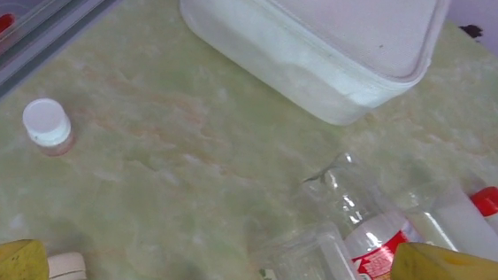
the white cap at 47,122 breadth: 2.5 cm.
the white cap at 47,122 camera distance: 22.4 cm.
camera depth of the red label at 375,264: 25.6 cm.
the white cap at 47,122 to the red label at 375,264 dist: 25.2 cm.
